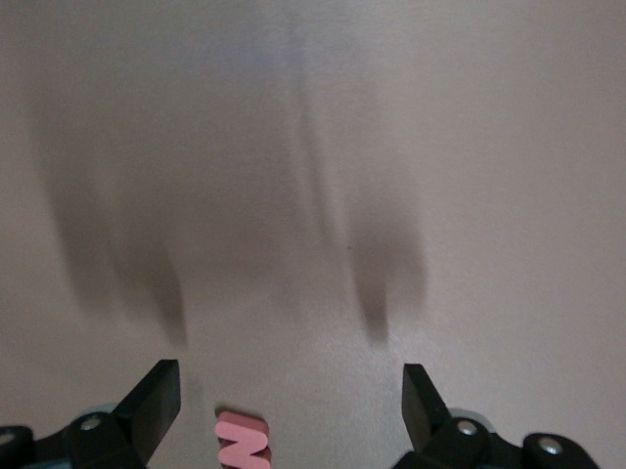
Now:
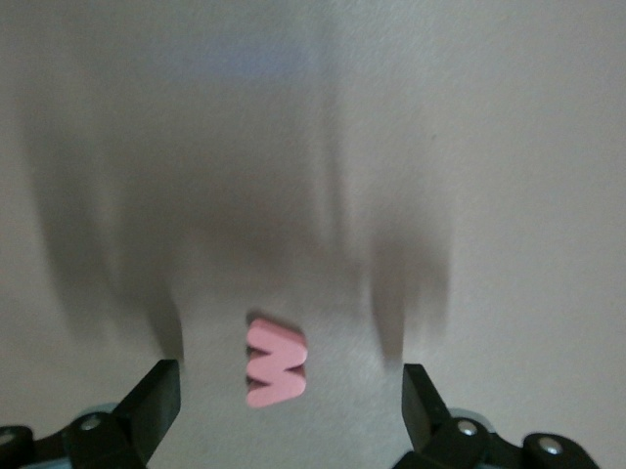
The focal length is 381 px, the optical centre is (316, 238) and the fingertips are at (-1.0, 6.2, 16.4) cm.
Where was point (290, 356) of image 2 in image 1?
[254, 442]
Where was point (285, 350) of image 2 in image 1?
[249, 438]
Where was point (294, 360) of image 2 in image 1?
[258, 446]
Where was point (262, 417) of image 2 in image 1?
out of view
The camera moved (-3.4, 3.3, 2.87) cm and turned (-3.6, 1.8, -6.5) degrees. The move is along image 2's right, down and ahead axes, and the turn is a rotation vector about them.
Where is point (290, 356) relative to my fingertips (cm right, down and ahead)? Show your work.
Same point in image 1: (254, 442)
Lens distortion: small
With the camera's turn undone = (254, 442) rotated by (3.6, -1.8, 6.5) degrees = (223, 405)
Parallax in x = 223 - 290 = -67 px
Pixels from centre = 223 - 316 = -93 px
Depth = (focal length * move right - pixels from centre * move ahead) / parallax = (381 * (-3.4) - (-93) * 2.87) / (-67) = (-1295.4 - (-266.91)) / (-67) = -1028.49 / (-67) = 15.4 cm
Right of the camera = (x - centre x) * depth / focal length = (290 - 316) * 15.4 / 381 = -1.1 cm
Down from the camera = (y - centre y) * depth / focal length = (356 - 238) * 15.4 / 381 = 4.8 cm
Offset = (right, down, depth) - fingertips = (-1.1, 4.8, 15.4) - (-1.0, 6.2, 16.4) = (-0.1, -1.4, -1.0) cm
Is that point where the fingertips would close? maybe
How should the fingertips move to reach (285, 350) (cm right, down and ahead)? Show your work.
Same point in image 1: (249, 438)
Lens distortion: small
With the camera's turn undone = (249, 438) rotated by (3.6, -1.8, 6.5) degrees = (218, 400)
Parallax in x = 218 - 285 = -67 px
Pixels from centre = 218 - 316 = -98 px
Depth = (focal length * move right - pixels from centre * move ahead) / parallax = (381 * (-3.4) - (-98) * 2.87) / (-67) = (-1295.4 - (-281.26)) / (-67) = -1014.14 / (-67) = 15.1 cm
Right of the camera = (x - centre x) * depth / focal length = (285 - 316) * 15.1 / 381 = -1.2 cm
Down from the camera = (y - centre y) * depth / focal length = (350 - 238) * 15.1 / 381 = 4.4 cm
Offset = (right, down, depth) - fingertips = (-1.2, 4.4, 15.1) - (-1.0, 6.2, 16.4) = (-0.2, -1.8, -1.3) cm
Is that point where the fingertips would close? no
